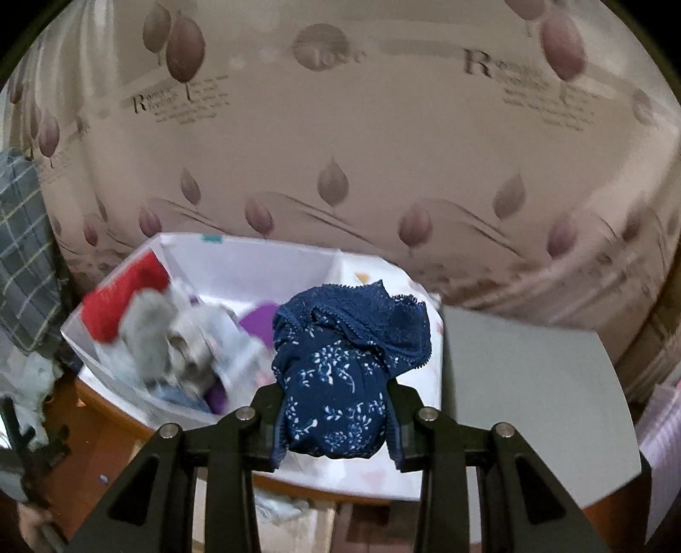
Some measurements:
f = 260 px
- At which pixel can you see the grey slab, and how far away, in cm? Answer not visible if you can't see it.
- (531, 403), 28.8 cm
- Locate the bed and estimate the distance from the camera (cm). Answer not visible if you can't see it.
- not visible
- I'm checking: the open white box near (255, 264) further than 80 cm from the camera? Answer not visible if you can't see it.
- no
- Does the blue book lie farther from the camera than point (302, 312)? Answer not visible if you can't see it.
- not visible
